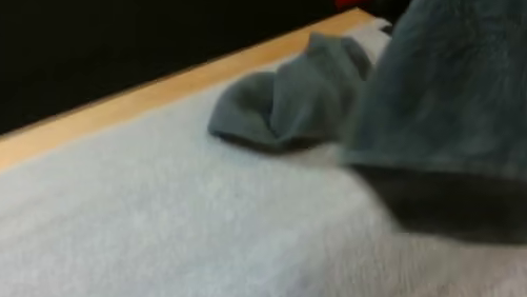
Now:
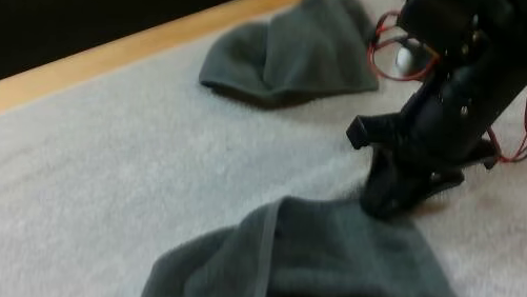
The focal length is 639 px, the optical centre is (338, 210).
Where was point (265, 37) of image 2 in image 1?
[272, 86]
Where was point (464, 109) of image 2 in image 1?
moved
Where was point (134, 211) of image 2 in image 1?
[145, 258]
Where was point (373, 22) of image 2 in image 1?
[375, 68]
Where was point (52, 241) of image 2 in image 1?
[65, 290]
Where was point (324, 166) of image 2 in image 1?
[331, 210]
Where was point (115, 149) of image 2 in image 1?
[126, 197]
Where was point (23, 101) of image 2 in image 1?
[37, 153]
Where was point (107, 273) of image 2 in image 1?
out of view
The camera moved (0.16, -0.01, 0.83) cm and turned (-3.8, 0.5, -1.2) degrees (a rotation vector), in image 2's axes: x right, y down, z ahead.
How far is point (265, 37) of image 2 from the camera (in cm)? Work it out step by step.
Match in image 1: (272, 86)
Lens distortion: small
Without the rotation = (272, 86) rotated by (3.8, -0.5, 1.2) degrees = (268, 40)
Disparity in x = 268 - 265 = 3 px, too small to triangulate
Depth by eye ~ 65.6 cm
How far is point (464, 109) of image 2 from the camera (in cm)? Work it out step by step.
Match in image 1: it moved, so can't triangulate
Depth by eye ~ 44.1 cm
